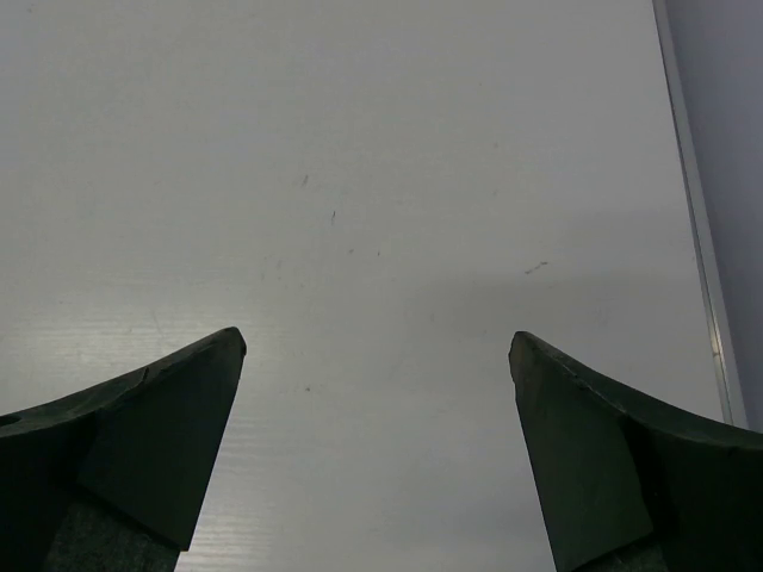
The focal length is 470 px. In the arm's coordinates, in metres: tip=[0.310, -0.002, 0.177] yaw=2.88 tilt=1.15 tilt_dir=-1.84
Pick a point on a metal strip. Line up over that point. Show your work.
Metal strip: pixel (692, 179)
Going straight down, the gripper lands at: (382, 380)
Gap right in the image ~ 0.237 m
Gap up in the image ~ 0.154 m
Image right, in the arm's axes = (cos(yaw), sin(yaw)) = (cos(2.88), sin(2.88)) = (-0.966, 0.259)
Image up, in the arm's axes = (-sin(yaw), cos(yaw)) = (-0.259, -0.966)
Move = gap right * image right + gap up * image up = 0.237 * (-0.966, 0.259) + 0.154 * (-0.259, -0.966) = (-0.269, -0.087) m
New position = tip + move = (0.310, -0.002) + (-0.269, -0.087) = (0.041, -0.089) m
Distance to move = sqrt((-0.269)**2 + (-0.087)**2) = 0.283 m
Lined up before moving (within 0.02 m)? 0.283 >= 0.02, so no
